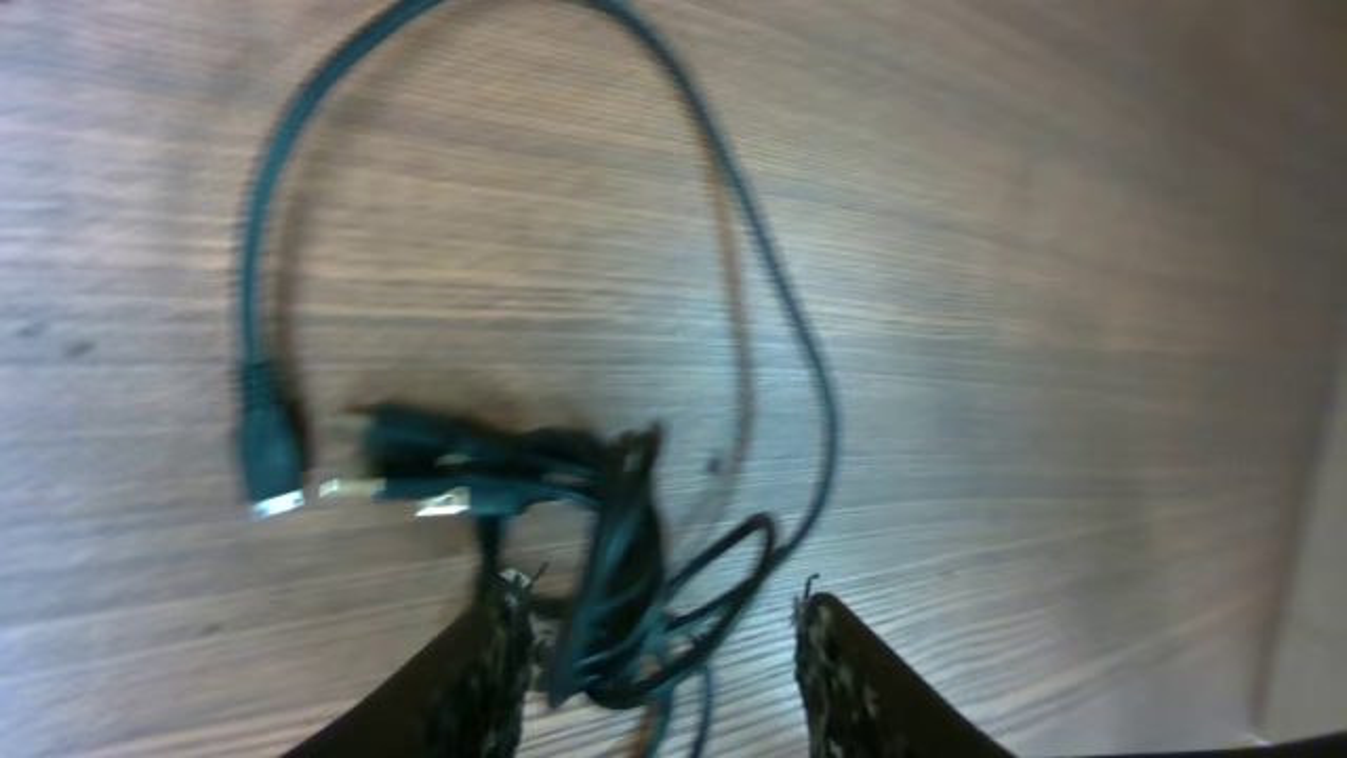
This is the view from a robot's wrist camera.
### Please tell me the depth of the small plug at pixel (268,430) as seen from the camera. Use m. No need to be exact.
That's 0.18 m.

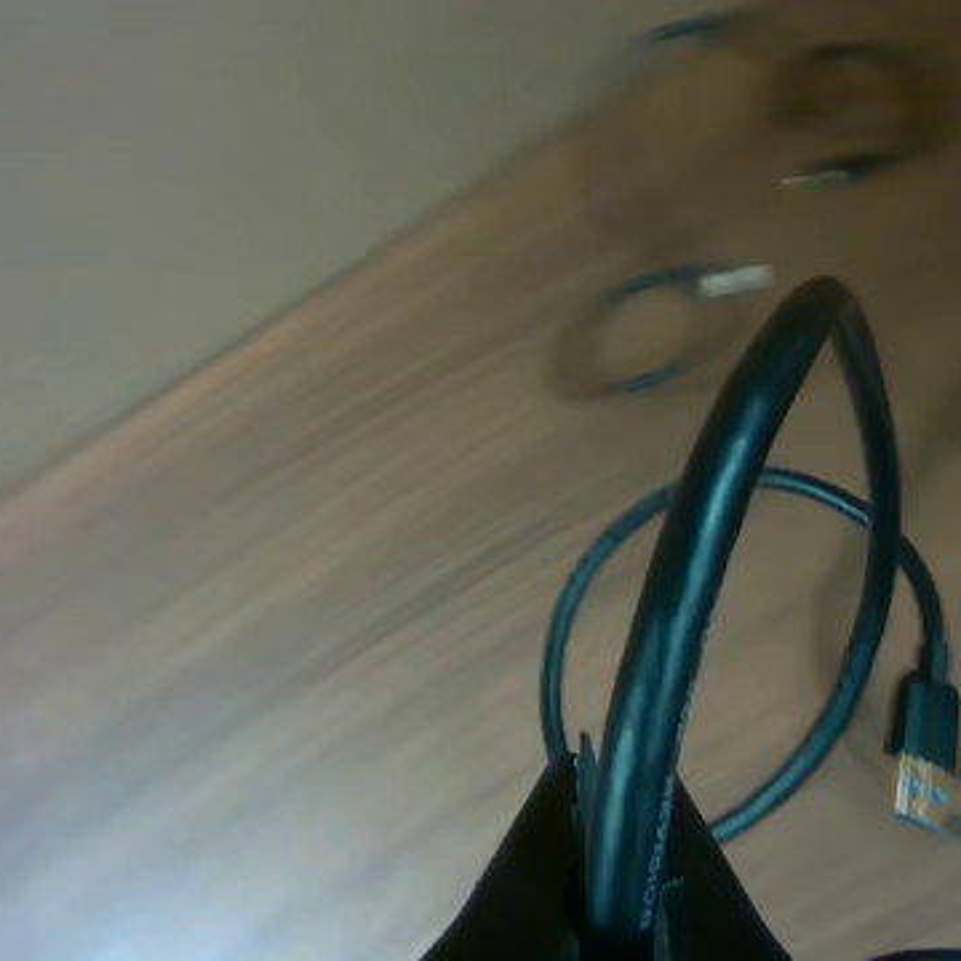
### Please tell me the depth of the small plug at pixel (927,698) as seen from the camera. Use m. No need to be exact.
That's 0.39 m.

